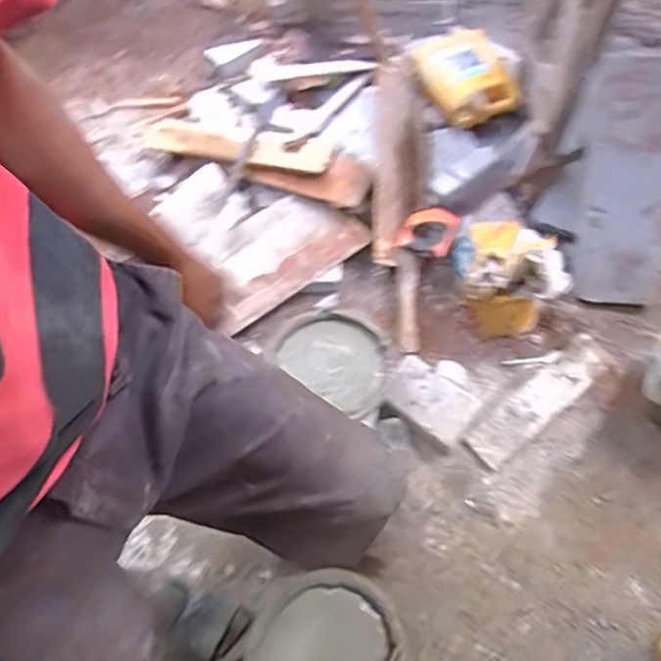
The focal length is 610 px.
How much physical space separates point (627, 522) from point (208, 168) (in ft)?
4.50

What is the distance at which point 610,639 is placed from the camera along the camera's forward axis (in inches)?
49.23

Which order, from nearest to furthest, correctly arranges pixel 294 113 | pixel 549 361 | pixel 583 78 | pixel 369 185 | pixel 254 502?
1. pixel 254 502
2. pixel 583 78
3. pixel 549 361
4. pixel 369 185
5. pixel 294 113

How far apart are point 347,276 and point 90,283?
1170 millimetres

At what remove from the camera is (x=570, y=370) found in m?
1.49

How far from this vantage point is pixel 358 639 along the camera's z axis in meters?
1.12

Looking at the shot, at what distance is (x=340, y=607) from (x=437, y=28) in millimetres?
1897

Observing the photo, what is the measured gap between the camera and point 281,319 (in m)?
1.58

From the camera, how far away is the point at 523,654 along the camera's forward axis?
4.118 ft

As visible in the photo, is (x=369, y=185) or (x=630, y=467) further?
(x=369, y=185)

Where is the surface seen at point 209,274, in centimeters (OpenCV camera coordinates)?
(-13.5, -6.9, 71.7)

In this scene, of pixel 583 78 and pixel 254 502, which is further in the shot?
pixel 583 78

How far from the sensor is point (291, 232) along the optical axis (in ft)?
5.39

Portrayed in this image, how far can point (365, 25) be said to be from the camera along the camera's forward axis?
1.82m

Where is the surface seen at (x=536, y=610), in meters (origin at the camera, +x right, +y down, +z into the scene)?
(0.424, 0.555, 1.290)

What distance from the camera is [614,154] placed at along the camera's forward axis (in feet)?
4.71

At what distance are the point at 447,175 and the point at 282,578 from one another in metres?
1.08

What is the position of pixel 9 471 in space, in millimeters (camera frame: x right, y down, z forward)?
(-174, 74, 369)

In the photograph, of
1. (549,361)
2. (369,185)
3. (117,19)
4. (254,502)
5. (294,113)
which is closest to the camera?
(254,502)

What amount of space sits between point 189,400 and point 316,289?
1.05 m

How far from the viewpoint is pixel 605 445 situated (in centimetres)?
143.0

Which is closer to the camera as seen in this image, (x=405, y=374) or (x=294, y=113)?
(x=405, y=374)

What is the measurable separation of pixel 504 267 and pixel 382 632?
75.9 centimetres
